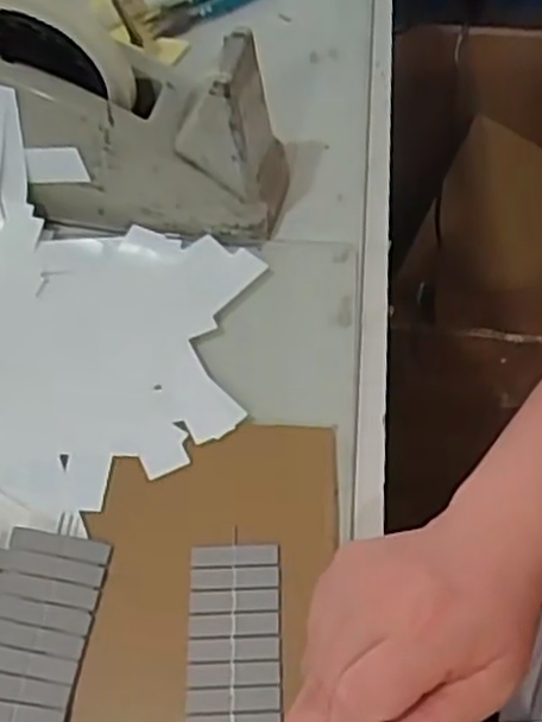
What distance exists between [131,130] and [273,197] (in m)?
0.087

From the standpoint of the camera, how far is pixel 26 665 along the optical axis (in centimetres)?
35.8

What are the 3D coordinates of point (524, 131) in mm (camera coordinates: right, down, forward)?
(313, -279, 1051)

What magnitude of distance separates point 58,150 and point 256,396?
16.8cm

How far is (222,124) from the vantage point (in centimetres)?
44.4

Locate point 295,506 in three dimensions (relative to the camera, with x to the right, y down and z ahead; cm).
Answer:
(1.2, 7.0, 40.3)

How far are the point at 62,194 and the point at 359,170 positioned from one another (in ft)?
0.566

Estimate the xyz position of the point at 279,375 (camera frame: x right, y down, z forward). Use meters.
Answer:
(0.006, 0.009, 0.444)

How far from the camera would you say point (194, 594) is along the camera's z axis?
1.242ft

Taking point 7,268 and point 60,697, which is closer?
point 60,697

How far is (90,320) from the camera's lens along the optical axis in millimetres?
462

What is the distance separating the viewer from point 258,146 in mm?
471

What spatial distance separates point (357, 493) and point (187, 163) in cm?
19.7

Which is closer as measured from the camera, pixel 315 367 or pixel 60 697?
pixel 60 697

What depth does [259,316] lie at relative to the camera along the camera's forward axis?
0.468 meters

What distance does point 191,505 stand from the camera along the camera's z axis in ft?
1.327

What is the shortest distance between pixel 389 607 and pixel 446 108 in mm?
835

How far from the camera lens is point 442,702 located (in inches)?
12.14

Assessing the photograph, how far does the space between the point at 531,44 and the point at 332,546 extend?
2.498 feet

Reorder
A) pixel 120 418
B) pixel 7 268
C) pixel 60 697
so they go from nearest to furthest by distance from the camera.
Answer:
pixel 60 697
pixel 120 418
pixel 7 268

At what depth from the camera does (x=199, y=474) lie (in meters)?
0.414

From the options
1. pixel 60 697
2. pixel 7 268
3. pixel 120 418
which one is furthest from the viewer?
pixel 7 268

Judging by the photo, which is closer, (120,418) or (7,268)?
(120,418)
